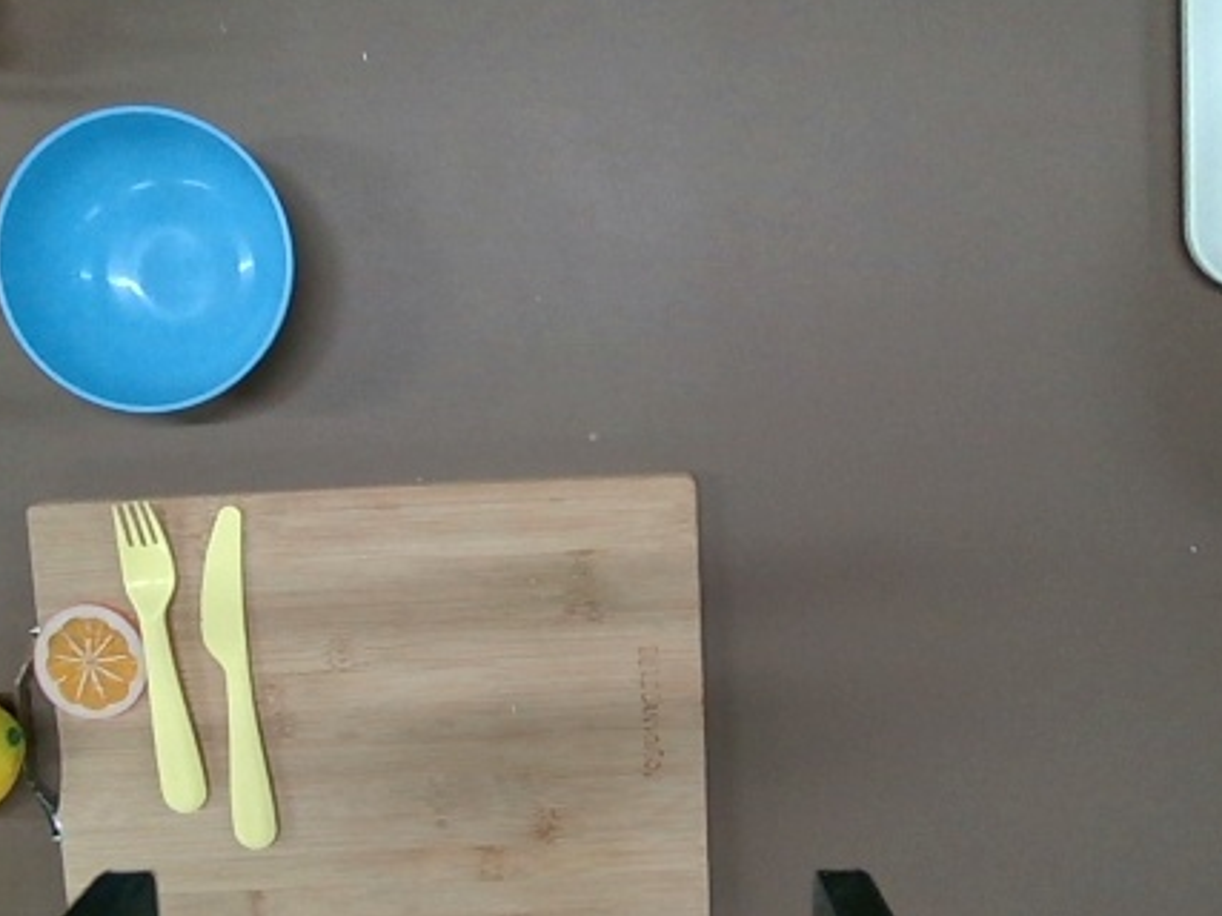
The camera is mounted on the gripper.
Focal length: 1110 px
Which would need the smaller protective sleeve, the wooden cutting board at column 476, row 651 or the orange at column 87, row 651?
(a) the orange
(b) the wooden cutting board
a
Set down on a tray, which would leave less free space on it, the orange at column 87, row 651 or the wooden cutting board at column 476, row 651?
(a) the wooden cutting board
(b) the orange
a
